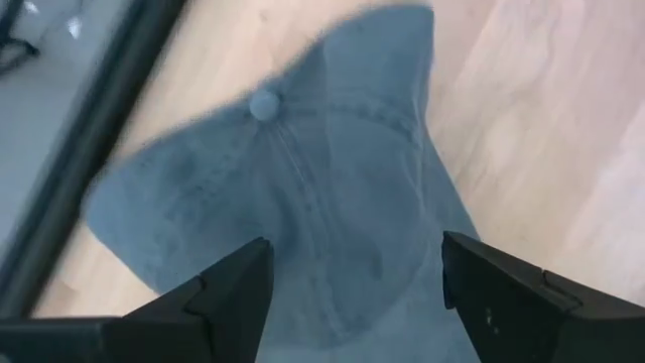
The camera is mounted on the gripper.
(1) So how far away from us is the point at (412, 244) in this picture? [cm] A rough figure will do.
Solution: 15 cm from the camera.
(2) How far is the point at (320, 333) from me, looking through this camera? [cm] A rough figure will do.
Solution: Its depth is about 15 cm.
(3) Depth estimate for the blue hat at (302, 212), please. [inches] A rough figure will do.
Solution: Roughly 6 in from the viewpoint.
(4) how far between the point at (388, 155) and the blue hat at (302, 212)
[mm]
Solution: approx 47 mm
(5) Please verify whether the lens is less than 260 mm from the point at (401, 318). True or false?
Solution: true
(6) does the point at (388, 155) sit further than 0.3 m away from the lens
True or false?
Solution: false
